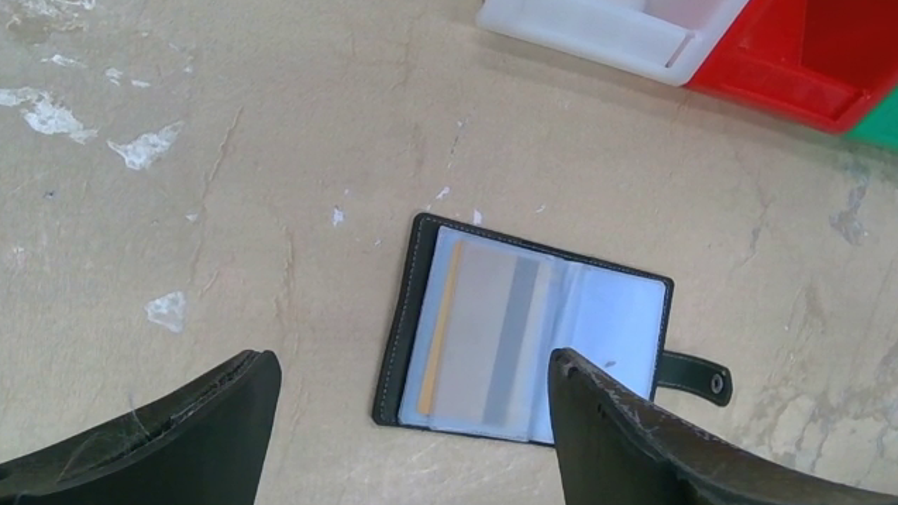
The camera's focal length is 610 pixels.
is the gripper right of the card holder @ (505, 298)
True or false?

false

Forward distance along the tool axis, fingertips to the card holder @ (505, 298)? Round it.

11 cm

